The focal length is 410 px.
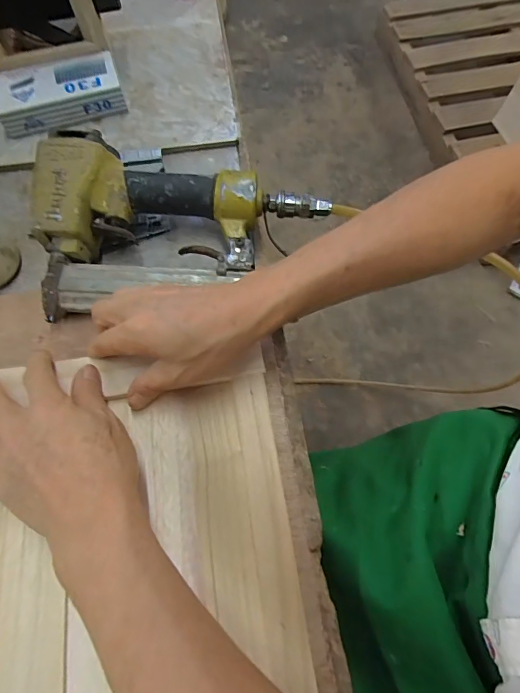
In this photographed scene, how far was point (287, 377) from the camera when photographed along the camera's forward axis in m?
0.355

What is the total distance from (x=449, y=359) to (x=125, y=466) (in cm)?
101.1

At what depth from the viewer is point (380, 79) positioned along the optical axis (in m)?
1.450

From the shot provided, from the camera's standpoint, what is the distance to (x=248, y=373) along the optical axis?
0.321 metres

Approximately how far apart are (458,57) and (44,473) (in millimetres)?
1754

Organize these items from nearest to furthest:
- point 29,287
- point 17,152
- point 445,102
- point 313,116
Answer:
point 29,287 < point 17,152 < point 445,102 < point 313,116

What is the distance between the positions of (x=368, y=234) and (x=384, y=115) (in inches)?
55.66

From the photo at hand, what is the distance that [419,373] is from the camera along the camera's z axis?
3.471ft

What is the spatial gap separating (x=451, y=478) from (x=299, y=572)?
149 mm

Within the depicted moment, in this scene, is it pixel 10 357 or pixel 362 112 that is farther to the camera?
pixel 362 112

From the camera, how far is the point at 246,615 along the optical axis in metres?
0.264

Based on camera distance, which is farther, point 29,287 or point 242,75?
point 242,75

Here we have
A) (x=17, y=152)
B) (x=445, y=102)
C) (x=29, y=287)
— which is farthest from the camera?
(x=445, y=102)

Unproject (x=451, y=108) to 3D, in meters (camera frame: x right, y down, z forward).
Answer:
(0.603, -0.752, 1.266)

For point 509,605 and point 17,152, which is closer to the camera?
point 509,605

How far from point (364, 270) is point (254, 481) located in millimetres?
169

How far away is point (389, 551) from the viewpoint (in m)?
0.300

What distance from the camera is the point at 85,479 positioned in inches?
9.06

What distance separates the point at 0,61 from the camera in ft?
1.407

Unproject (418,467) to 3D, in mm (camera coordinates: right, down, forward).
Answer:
(132, 101, 338)

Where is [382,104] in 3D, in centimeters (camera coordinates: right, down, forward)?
(43.9, -86.6, 144.4)

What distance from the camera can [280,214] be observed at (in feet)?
1.220

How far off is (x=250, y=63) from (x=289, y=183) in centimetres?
60.9
